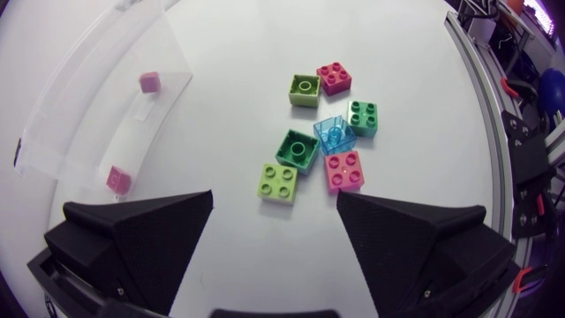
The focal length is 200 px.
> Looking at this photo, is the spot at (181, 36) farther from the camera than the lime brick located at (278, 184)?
yes
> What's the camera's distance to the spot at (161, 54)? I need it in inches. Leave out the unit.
8.7
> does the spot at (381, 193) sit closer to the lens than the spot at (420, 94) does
yes
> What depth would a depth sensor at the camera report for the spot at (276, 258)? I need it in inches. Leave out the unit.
6.4
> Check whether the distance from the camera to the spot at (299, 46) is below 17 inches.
yes
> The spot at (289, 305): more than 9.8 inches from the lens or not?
no
